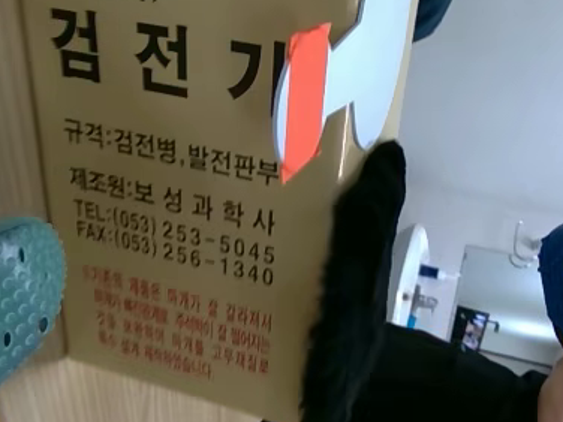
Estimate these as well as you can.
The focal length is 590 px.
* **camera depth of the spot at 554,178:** 216 centimeters
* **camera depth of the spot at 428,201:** 271 centimeters
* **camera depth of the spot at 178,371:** 22 centimeters
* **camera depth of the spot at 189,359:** 21 centimeters
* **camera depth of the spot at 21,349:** 10 centimeters
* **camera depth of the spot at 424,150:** 232 centimeters
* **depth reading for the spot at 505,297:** 258 centimeters
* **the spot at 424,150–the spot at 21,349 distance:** 232 centimeters
